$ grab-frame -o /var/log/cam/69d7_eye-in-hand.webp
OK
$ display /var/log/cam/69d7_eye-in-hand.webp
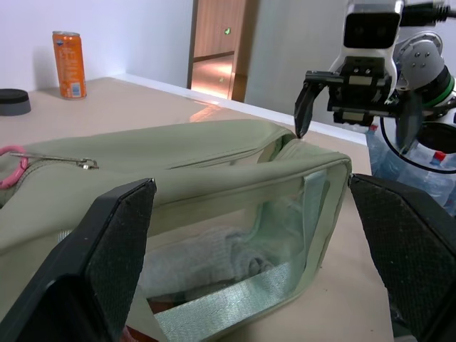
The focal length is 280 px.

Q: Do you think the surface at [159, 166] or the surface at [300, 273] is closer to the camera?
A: surface at [159, 166]
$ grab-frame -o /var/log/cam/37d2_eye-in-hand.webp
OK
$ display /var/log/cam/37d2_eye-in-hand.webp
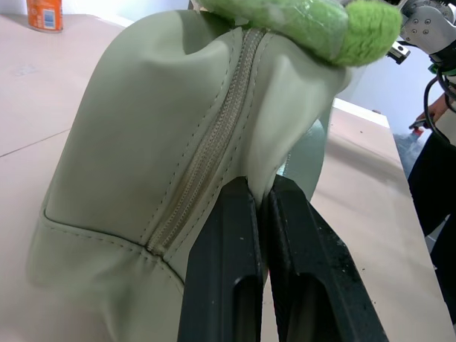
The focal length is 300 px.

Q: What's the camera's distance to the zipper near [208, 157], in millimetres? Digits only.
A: 103
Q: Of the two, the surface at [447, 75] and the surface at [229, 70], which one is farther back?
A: surface at [447, 75]
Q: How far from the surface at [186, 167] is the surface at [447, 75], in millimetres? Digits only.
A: 408
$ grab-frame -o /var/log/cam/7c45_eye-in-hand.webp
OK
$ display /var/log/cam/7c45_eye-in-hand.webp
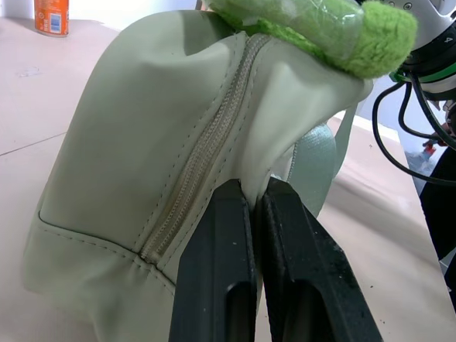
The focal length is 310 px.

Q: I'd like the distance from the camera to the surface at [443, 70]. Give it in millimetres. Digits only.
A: 261
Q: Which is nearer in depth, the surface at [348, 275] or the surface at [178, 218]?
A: surface at [348, 275]
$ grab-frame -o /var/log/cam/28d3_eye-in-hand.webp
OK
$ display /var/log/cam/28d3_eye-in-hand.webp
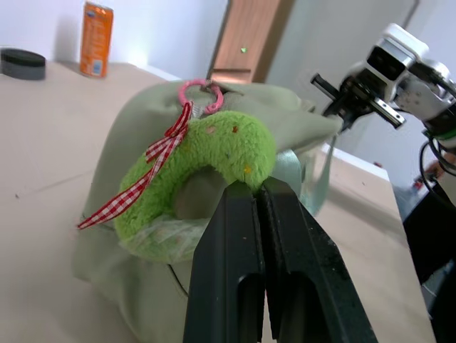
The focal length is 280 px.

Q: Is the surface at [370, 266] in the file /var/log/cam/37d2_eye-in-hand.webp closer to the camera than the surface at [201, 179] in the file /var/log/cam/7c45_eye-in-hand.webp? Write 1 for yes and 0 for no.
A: 0
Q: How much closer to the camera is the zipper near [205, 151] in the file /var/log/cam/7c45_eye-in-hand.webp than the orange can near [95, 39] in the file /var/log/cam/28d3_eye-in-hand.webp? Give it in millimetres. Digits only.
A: 487
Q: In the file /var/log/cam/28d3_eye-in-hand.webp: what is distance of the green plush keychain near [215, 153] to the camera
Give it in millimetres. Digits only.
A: 103
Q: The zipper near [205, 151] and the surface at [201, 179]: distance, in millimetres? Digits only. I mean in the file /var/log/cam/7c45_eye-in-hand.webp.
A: 10
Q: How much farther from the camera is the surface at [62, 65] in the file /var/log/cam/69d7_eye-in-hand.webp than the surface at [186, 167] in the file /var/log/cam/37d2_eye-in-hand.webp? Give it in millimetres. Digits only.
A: 523
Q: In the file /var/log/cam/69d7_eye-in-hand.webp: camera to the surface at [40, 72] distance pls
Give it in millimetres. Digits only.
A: 707
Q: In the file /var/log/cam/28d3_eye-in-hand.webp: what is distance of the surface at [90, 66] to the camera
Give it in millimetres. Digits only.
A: 611
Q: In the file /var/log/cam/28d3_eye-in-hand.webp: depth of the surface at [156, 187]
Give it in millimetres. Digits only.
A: 117
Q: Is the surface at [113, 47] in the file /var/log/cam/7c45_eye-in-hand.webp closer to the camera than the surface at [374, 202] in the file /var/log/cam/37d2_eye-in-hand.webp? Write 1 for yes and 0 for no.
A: 1
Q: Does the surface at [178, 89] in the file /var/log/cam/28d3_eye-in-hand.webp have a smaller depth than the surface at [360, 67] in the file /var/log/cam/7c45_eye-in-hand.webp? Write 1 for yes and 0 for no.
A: 0
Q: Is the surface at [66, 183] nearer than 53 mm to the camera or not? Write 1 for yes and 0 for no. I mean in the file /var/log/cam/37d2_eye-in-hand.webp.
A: 0
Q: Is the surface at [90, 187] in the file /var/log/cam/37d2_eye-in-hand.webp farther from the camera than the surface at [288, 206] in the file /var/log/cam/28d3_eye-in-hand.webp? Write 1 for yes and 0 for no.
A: 1
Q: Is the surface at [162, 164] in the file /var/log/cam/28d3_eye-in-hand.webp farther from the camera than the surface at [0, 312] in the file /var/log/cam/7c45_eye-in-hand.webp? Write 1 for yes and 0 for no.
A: 0
